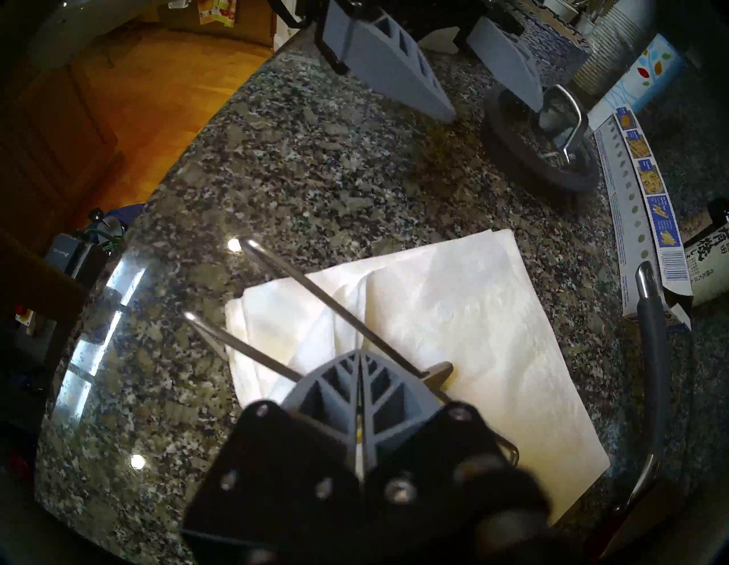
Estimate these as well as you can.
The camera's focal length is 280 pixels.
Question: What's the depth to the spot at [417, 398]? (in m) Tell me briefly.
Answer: Close to 0.080m.

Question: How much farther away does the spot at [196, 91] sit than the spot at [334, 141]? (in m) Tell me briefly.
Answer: Estimated 1.149m.

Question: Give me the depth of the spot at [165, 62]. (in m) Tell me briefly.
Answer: I'd estimate 1.432m.

